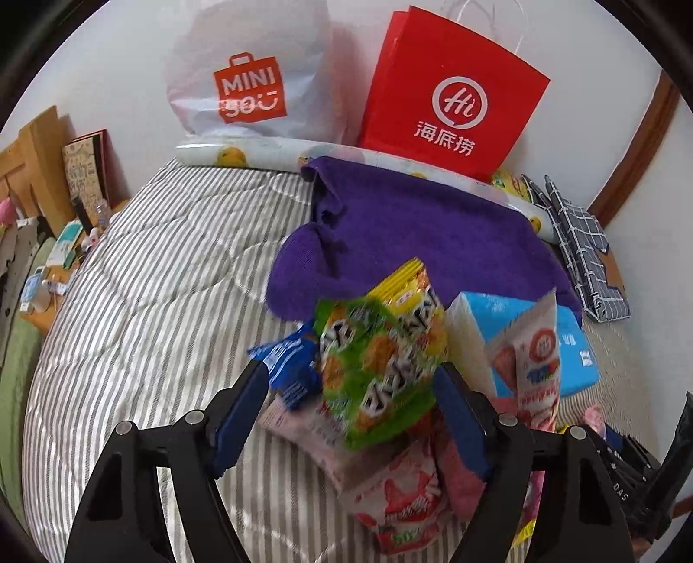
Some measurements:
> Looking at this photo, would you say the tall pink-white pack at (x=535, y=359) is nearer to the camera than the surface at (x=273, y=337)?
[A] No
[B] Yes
[B] Yes
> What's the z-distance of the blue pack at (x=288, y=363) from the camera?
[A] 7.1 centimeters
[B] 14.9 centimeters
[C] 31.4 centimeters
[B] 14.9 centimeters
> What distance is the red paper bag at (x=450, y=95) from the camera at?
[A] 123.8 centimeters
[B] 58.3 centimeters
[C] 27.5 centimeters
[C] 27.5 centimeters
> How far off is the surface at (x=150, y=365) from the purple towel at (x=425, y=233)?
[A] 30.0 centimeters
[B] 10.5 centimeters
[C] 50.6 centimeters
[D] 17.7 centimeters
[A] 30.0 centimeters
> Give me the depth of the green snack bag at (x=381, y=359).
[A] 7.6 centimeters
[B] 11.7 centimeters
[B] 11.7 centimeters
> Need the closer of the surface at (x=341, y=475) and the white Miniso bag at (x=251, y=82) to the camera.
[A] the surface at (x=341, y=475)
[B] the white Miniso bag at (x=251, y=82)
[A] the surface at (x=341, y=475)
